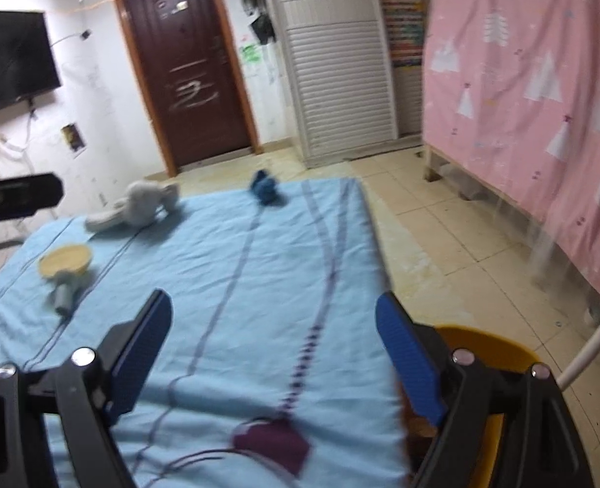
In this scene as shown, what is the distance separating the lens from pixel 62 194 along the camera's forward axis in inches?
4.67

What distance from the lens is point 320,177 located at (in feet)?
6.753

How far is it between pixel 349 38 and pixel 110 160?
199.3 cm

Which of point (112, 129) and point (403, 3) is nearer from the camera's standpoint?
point (403, 3)

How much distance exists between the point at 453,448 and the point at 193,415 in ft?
0.524

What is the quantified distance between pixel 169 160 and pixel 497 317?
105.42 inches

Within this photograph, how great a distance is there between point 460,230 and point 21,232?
2.090 metres

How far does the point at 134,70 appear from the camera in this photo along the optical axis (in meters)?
1.937

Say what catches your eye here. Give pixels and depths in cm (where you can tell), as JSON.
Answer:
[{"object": "door", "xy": [189, 76], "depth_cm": 218.9}, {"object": "yellow bin", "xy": [484, 352]}]

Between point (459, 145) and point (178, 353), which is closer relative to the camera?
point (178, 353)

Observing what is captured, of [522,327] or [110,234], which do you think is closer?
[110,234]

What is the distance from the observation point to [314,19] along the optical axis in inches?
61.39

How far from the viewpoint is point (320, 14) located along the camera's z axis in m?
1.547

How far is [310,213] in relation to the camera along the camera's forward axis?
31.4 centimetres

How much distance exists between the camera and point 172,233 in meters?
0.332

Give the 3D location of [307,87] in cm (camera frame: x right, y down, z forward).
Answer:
(6.6, -104.2, 183.1)

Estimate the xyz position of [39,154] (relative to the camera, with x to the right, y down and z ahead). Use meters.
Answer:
(-1.373, -0.446, 1.104)

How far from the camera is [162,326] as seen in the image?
0.096m
